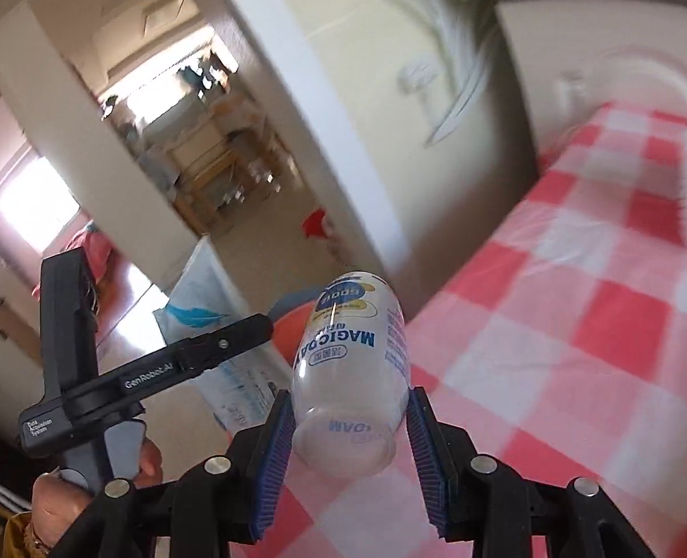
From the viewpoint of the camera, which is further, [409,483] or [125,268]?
[125,268]

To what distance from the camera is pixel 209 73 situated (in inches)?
145.16

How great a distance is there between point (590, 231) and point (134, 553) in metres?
0.29

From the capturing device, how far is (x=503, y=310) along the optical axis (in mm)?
204

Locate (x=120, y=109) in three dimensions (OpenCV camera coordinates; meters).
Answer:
(-2.684, -2.119, 3.248)

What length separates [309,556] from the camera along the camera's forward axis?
14.8 centimetres

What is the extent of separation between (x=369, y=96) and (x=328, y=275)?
3.312 feet

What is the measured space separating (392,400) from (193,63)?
519.3cm

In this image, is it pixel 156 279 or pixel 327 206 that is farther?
pixel 156 279

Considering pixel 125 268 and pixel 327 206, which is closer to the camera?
pixel 327 206

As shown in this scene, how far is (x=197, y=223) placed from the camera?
2.30 meters

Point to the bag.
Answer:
(197, 309)

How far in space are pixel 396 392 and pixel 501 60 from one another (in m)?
0.63

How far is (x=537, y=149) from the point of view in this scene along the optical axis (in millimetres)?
478

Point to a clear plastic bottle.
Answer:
[351, 372]

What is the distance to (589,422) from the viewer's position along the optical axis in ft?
0.43

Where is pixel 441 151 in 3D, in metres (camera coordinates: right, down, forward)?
(0.150, -0.200, 0.503)

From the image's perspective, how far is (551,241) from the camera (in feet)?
0.72

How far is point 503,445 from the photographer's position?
0.15 metres
